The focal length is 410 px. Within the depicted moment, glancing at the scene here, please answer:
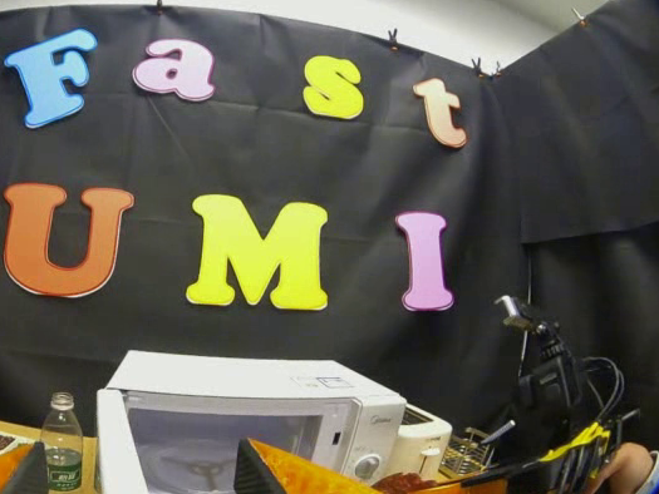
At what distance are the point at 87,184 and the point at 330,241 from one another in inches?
23.66

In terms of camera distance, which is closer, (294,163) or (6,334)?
(6,334)

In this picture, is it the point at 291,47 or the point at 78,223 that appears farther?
the point at 291,47

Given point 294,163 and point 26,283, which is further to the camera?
point 294,163

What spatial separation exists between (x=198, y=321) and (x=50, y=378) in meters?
0.362

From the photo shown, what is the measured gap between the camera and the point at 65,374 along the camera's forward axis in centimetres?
66.7

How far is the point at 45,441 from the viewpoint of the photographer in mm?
335

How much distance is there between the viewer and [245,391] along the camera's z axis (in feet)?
1.540

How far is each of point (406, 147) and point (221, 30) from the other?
638 mm

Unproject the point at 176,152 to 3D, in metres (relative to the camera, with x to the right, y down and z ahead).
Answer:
(-0.350, -0.263, 0.885)

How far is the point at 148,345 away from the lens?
2.520 feet

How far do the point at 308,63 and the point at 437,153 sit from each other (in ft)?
1.550

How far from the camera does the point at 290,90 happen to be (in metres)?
1.041

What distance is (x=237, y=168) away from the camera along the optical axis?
0.947m

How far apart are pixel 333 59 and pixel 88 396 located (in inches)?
48.33

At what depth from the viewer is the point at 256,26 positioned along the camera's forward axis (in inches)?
41.02

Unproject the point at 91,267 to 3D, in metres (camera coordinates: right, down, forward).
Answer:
(-0.505, 0.048, 0.745)

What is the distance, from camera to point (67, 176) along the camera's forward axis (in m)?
0.756

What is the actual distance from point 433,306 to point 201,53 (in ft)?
3.208

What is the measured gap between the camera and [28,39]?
0.742 m

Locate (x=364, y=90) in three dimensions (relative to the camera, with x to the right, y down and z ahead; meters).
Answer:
(0.146, -0.518, 1.139)
